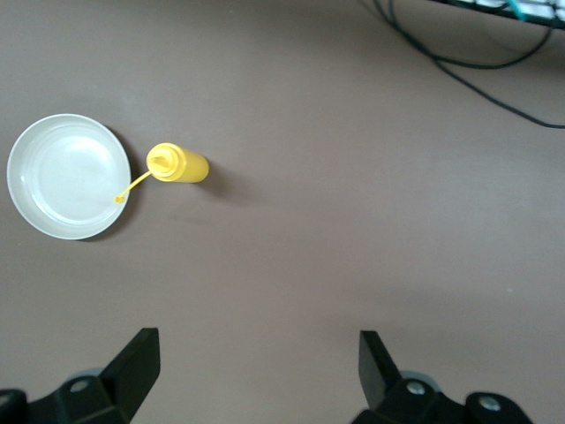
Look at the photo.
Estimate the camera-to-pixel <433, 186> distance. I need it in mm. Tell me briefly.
The depth is 554 mm.

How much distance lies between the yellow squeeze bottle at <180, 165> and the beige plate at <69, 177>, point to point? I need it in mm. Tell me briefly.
It comes to 257 mm.

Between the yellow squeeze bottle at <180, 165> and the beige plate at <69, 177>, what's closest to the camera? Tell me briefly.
It's the yellow squeeze bottle.

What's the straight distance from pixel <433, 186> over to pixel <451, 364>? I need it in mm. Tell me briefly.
It's about 302 mm.

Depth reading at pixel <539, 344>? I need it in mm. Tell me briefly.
That's 569 mm.

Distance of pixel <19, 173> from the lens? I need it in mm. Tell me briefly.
546 mm.

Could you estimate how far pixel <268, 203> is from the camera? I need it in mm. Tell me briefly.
Depth: 559 mm.

